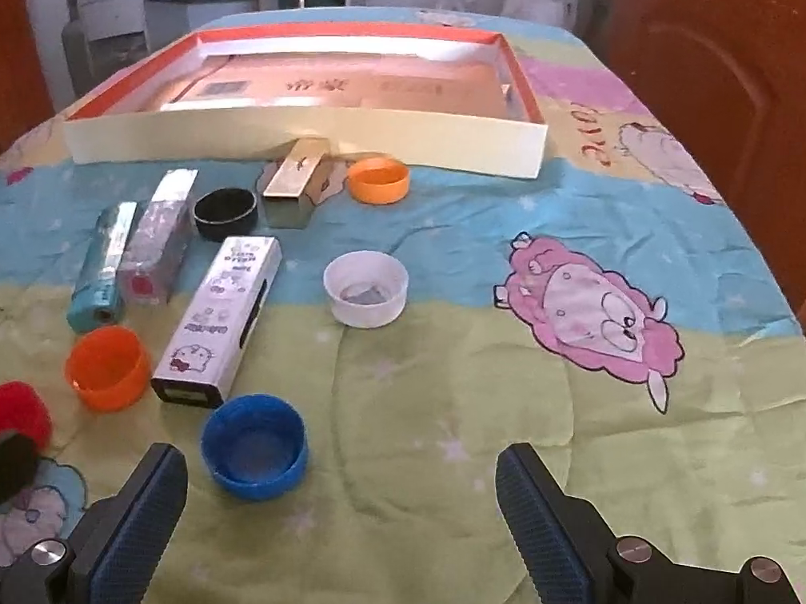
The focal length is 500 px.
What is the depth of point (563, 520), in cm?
8.1
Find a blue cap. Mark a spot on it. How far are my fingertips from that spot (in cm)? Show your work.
Where the fingertips would meet: at (349, 454), depth ~ 12.9 cm
Blue cap: at (254, 447), depth ~ 14.2 cm
Ahead = object depth - fingertip depth = 14.2 - 12.9 = 1.3 cm
Right of the fingertips ~ -2.8 cm
Down from the fingertips ~ 0.2 cm
Straight-line distance = sqrt(ahead**2 + right**2 + down**2) = sqrt(1.3**2 + (-2.8)**2 + 0.2**2) = 3.1 cm
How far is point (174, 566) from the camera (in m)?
0.118
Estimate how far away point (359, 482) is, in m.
0.135
